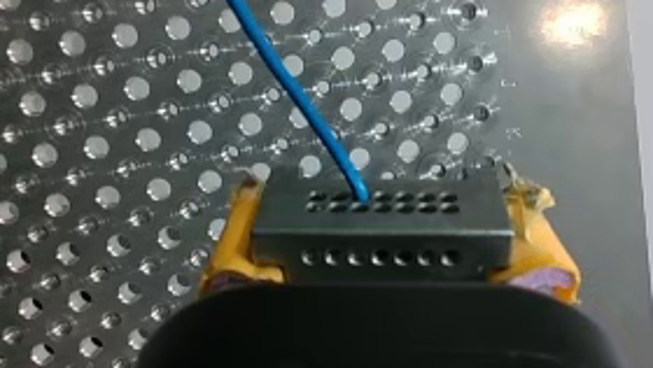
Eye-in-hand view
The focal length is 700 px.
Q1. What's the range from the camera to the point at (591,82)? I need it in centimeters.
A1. 29.5 cm

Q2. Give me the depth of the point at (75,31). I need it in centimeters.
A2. 30.2 cm

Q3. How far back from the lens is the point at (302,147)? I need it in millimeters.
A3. 307 mm

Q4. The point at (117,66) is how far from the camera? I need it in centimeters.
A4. 30.5 cm

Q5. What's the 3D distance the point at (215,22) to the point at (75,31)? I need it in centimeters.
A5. 5.8 cm

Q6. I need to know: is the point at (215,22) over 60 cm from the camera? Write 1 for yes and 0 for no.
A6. 0

